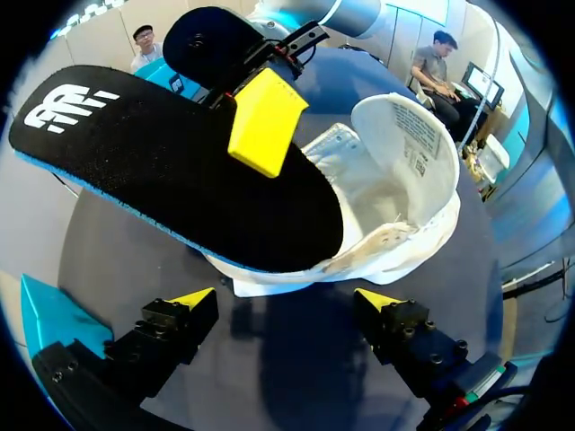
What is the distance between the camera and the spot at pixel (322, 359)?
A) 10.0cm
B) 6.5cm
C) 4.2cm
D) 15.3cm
D
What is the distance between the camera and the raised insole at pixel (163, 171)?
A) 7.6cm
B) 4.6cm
B
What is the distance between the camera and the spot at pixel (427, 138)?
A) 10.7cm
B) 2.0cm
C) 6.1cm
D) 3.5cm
C
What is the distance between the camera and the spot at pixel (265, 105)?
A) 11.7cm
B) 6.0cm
B
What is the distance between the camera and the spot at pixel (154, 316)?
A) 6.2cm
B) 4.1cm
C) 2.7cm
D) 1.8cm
A
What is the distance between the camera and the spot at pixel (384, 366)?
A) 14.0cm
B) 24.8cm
A
